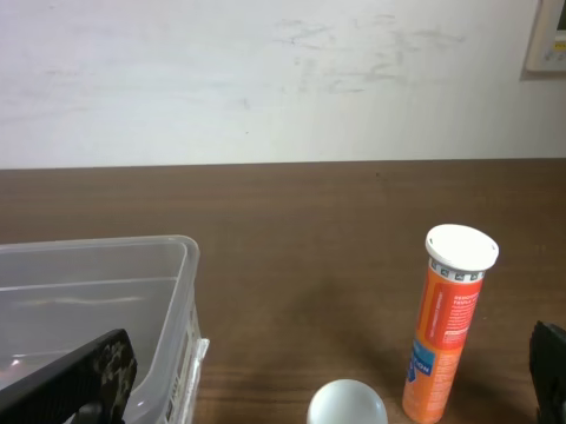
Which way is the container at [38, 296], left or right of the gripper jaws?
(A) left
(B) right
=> (A) left
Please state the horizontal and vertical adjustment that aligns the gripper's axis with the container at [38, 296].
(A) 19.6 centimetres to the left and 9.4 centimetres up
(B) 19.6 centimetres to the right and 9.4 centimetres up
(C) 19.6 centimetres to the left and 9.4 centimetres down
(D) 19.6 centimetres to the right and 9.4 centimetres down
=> (C) 19.6 centimetres to the left and 9.4 centimetres down
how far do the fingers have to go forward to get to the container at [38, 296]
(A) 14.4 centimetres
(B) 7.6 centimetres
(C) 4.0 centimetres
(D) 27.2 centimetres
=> (A) 14.4 centimetres
